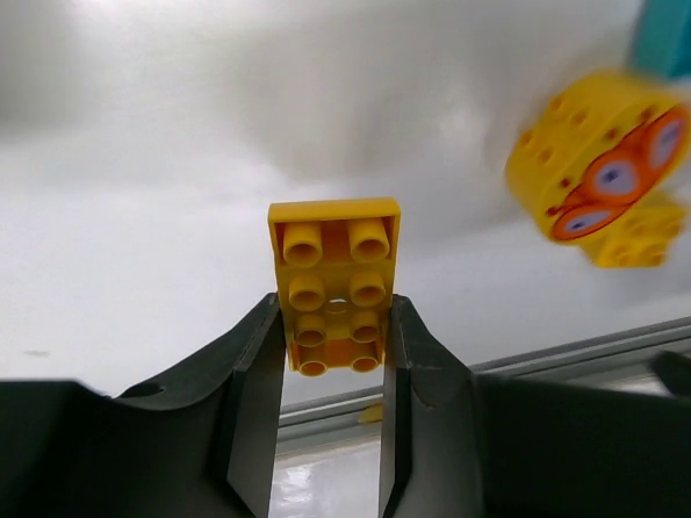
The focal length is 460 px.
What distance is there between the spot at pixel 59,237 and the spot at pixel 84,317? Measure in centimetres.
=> 4.7
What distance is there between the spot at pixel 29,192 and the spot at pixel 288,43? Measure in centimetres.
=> 11.6
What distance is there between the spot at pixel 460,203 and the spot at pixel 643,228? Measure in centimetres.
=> 7.8
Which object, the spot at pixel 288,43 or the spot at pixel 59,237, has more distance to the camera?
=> spot at pixel 59,237
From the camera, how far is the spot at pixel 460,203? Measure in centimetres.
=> 19.9
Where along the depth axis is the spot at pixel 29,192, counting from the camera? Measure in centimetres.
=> 17.5
